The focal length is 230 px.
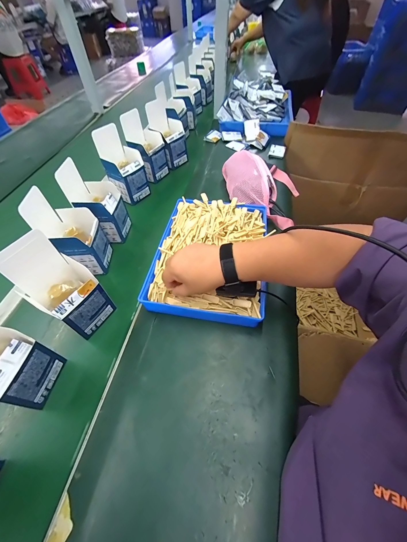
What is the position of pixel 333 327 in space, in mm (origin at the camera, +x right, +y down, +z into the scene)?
(501, 218, 879)

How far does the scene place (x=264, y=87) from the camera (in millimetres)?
1063

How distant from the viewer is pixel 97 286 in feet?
1.32

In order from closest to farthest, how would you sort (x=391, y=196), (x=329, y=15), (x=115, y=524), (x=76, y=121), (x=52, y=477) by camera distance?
(x=115, y=524) < (x=52, y=477) < (x=391, y=196) < (x=76, y=121) < (x=329, y=15)

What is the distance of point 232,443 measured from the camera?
1.065 ft

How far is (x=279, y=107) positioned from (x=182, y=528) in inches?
51.33

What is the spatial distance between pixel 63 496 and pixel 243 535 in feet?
0.76

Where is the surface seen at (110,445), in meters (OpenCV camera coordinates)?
(-0.134, 0.252, 0.329)

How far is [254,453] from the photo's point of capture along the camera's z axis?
314 millimetres

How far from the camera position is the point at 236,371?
1.263ft

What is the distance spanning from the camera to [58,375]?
15.36 inches

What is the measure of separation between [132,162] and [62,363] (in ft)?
1.78

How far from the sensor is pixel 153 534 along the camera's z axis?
0.29 meters

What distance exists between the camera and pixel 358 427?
231 mm

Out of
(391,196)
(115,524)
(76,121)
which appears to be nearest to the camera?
(115,524)

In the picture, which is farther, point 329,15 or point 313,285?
point 329,15

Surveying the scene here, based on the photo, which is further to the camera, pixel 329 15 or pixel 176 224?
pixel 329 15

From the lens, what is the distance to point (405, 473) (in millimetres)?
182

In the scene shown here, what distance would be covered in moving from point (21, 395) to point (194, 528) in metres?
0.29

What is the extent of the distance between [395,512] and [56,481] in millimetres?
540

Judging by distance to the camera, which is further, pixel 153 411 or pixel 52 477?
pixel 52 477

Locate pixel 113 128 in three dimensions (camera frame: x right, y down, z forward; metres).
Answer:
(-0.243, -0.387, 0.619)
